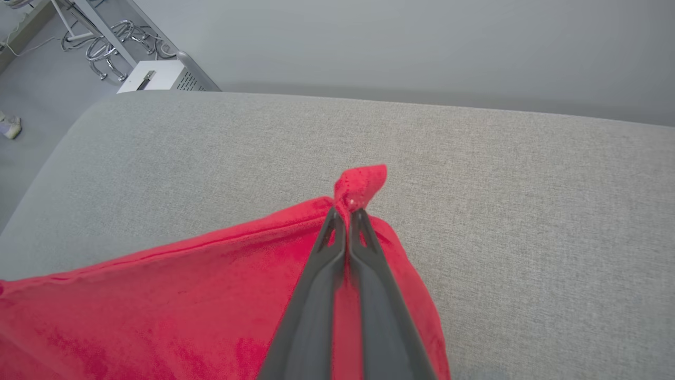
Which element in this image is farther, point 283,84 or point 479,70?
point 283,84

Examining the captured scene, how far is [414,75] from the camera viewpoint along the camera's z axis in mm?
472

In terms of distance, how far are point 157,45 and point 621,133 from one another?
173.9cm

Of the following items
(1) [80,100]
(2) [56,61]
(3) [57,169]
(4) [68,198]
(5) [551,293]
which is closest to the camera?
(5) [551,293]

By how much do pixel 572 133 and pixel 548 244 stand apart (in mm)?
126

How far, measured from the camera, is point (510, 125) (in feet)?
0.88

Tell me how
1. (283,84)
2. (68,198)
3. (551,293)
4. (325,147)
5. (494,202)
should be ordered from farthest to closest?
(283,84) → (68,198) → (325,147) → (494,202) → (551,293)

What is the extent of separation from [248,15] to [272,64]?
4.75 inches

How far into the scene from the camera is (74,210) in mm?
370

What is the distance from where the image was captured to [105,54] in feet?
3.89

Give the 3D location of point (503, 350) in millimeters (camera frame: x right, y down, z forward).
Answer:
(123, 118, 185)

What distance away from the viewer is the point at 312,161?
29.5cm

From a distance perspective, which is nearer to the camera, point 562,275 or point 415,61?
point 562,275

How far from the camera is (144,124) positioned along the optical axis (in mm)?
414

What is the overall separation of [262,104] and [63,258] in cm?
34.8

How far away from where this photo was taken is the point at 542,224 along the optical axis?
0.704 feet

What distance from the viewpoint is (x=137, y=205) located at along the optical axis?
1.091 ft

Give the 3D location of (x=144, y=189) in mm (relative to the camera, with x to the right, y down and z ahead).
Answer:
(-258, 0, 342)

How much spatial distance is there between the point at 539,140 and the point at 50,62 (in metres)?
2.78

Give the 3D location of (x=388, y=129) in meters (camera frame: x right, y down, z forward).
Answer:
(0.060, -0.068, 0.297)

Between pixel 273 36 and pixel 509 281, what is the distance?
1.844 ft

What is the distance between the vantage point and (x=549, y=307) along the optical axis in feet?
0.62

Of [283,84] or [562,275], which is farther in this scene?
[283,84]
